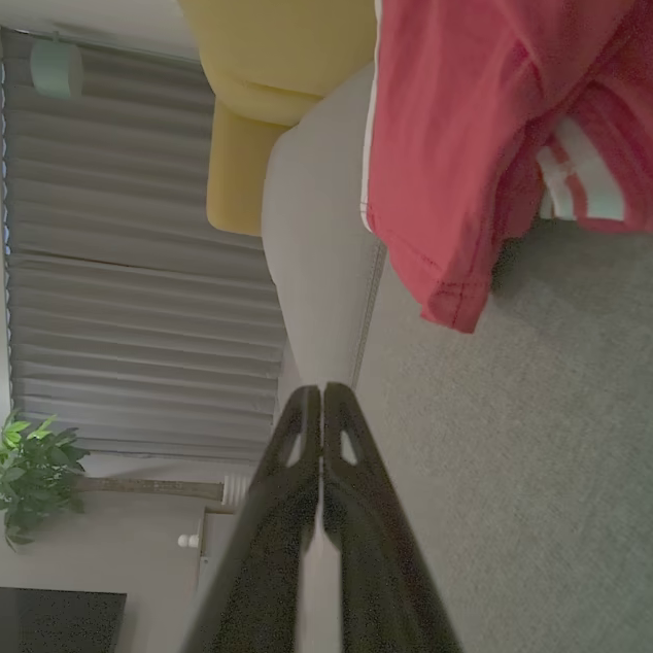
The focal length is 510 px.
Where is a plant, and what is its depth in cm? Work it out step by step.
Location: (29, 470)
Edge pixels: (27, 543), (31, 428)
Size in pixels = √((31 − 27)² + (543 − 428)²) = 115 px
Actual size ≈ 73.7 cm
Distance = focal length × actual size ÷ size in pixels = 510 × 73.7 ÷ 115 = 326.8 cm
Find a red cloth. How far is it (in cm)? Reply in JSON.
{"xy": [533, 34], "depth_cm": 12.7}
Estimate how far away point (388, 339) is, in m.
0.352
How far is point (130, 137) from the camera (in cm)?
334.2
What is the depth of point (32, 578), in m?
2.876
